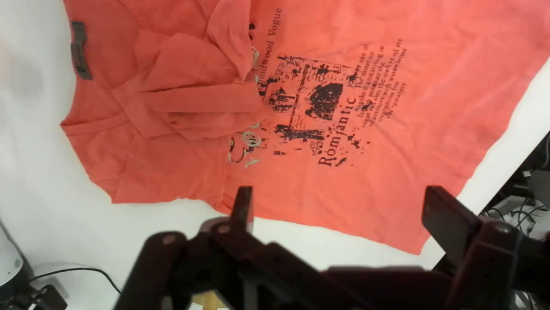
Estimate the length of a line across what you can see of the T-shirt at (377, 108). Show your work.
Actual size: about 32.2 cm
Endpoints: (258, 87), (504, 131)
Apparent size = sqrt((504 - 258)^2 + (131 - 87)^2) = 250 px
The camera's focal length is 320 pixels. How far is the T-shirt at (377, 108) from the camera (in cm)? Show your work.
Distance = focal length * actual size / apparent size = 320 * 32.2 / 250 = 41.2 cm
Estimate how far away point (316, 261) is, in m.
0.532
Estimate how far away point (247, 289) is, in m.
0.097
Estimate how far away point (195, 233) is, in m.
0.503
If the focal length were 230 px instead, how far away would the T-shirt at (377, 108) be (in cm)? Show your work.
Distance = focal length * actual size / apparent size = 230 * 32.2 / 250 = 29.6 cm
